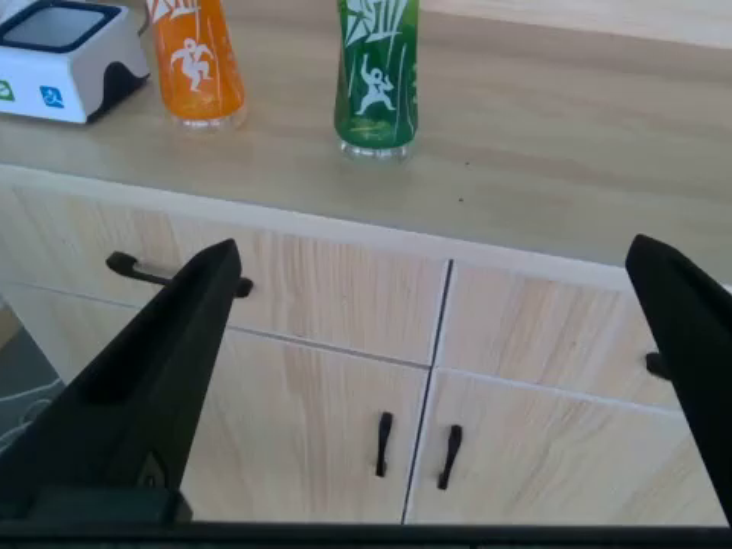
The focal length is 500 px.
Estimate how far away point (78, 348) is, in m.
0.562
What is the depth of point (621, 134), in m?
0.477
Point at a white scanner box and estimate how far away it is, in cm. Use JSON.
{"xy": [58, 63], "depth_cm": 39.8}
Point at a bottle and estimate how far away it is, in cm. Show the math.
Position in the image: (377, 119)
Endpoints: (339, 79), (415, 80)
Size in the image = √((415 - 339)² + (80 - 79)²) = 76 px
True size ≈ 5.6 cm
Distance from the camera = focal length · true size / size in the image = 500 · 5.6 / 76 = 36.8 cm
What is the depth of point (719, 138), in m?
0.480
